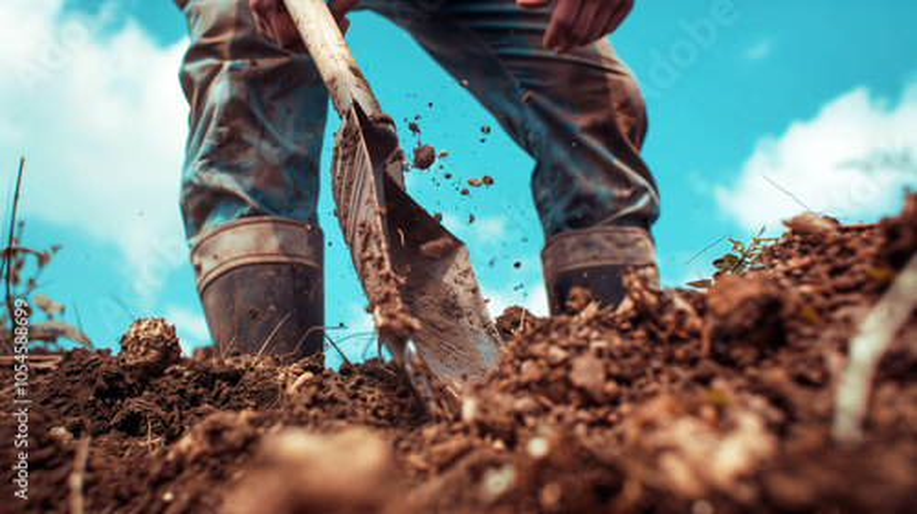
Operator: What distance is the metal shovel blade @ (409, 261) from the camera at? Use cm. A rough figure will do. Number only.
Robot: 83
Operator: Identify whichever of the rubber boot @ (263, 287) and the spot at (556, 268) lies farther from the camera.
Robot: spot at (556, 268)
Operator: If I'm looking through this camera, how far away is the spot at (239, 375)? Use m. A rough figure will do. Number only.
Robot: 0.74
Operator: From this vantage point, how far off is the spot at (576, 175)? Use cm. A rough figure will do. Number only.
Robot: 106
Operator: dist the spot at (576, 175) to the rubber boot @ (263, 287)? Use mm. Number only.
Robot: 456
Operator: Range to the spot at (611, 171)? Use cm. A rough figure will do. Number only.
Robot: 106
